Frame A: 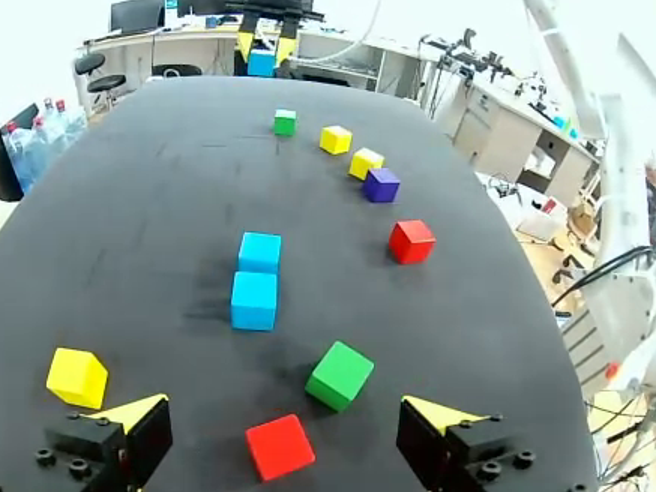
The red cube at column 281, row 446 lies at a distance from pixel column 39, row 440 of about 17.1 centimeters.
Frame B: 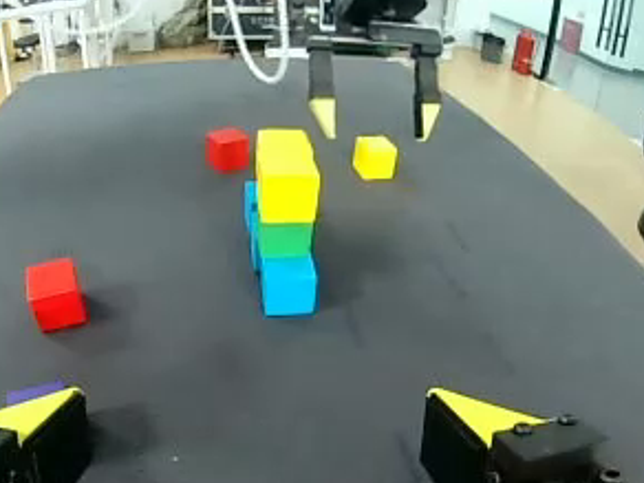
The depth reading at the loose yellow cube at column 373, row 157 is 42.2 centimeters.
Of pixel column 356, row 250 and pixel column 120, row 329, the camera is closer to pixel column 120, row 329.
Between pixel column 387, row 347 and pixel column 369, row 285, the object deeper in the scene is pixel column 369, row 285.
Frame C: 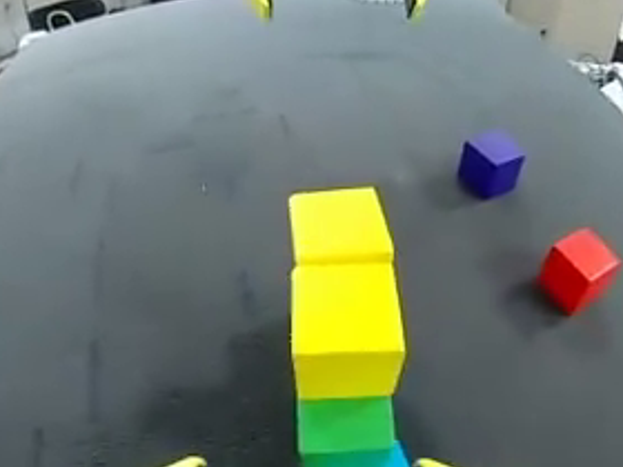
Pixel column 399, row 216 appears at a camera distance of 28.2 centimeters.
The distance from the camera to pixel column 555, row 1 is 156.1 centimeters.
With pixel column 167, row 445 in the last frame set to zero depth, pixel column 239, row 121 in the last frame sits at 17.6 centimeters.
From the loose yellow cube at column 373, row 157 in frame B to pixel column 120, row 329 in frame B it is 26.9 centimeters.
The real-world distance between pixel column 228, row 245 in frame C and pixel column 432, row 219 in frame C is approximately 12.4 centimeters.
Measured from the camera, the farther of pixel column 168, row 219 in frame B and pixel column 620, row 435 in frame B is pixel column 168, row 219 in frame B.
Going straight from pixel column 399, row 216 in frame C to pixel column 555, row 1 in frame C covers 185.3 centimeters.
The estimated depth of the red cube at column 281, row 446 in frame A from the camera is 14.0 centimeters.
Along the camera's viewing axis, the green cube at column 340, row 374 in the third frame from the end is 17.9 centimeters out.
